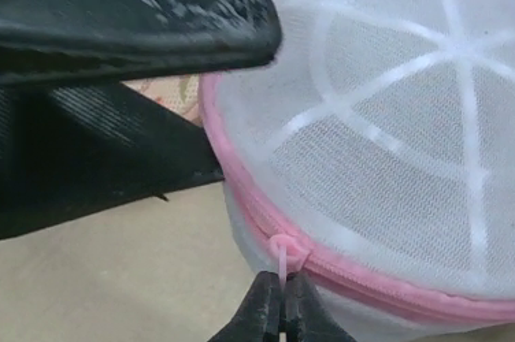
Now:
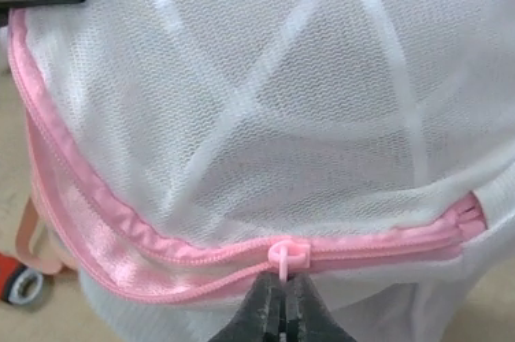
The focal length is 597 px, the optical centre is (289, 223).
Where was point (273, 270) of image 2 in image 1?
moved
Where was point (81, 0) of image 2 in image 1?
moved
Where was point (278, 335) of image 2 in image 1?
on the gripper
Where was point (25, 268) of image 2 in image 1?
out of view
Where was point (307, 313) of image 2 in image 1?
on the gripper
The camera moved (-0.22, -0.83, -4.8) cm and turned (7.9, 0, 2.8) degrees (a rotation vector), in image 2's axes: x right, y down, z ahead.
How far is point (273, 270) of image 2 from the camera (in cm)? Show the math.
Same point in image 1: it moved, so can't triangulate
Depth by eye ~ 14.5 cm
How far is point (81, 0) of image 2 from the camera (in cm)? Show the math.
Same point in image 1: it moved, so can't triangulate
Depth by eye ~ 13.8 cm
